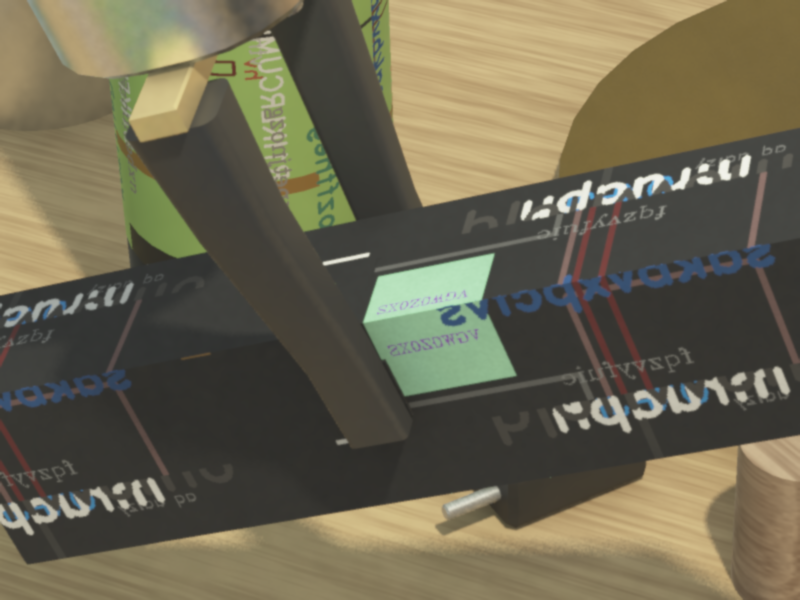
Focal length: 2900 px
Query: What distance separates pixel (x=322, y=19) from the camera? In mm, please.
Result: 595
Query: Measure how far pixel (x=782, y=489) and pixel (x=289, y=537) are from each other. In mm, please.
Result: 136
Query: How far does pixel (x=782, y=489) lie from the point of view of this shot? In mm, please.
Result: 711
Query: As seen in the photo, which lies farther from the camera: pixel (x=399, y=463) or pixel (x=495, y=8)?
Result: pixel (x=495, y=8)
Query: How much distance separates the camera from pixel (x=559, y=165)? In mm, please.
Result: 859
Query: From this vantage point, how far off is pixel (x=289, y=537)? In mm, please.
Result: 767
